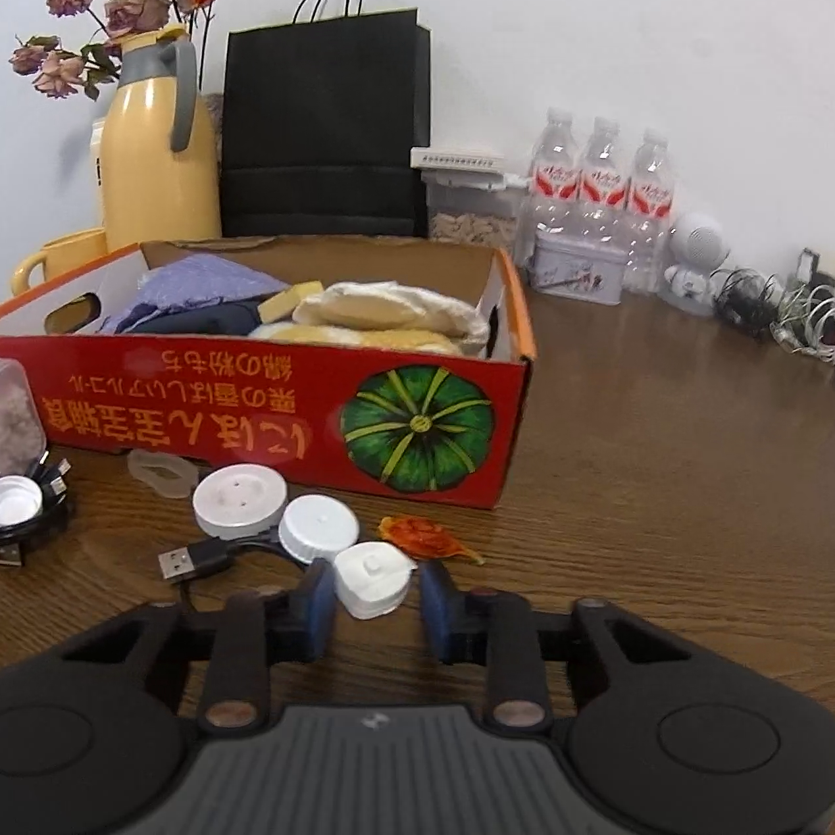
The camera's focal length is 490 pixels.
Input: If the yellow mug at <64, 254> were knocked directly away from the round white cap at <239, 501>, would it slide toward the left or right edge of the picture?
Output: left
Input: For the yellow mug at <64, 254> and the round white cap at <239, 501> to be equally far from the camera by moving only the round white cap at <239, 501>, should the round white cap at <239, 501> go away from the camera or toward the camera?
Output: away from the camera
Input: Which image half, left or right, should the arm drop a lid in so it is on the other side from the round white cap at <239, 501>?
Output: right
